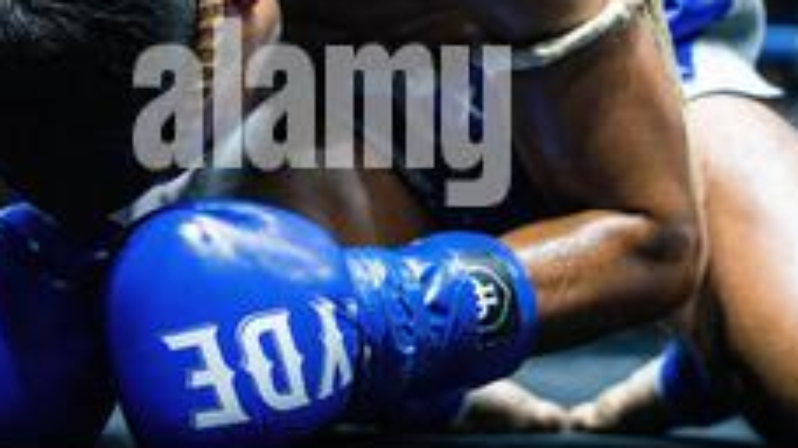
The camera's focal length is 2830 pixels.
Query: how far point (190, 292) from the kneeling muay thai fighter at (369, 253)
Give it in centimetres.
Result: ~14.8 centimetres
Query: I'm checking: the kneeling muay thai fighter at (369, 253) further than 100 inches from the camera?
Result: No
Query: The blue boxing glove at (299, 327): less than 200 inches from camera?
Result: Yes
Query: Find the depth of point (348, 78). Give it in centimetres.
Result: ~216.4 centimetres
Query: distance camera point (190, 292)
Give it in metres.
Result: ~1.779 metres
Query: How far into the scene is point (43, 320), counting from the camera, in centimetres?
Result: ~186.8 centimetres
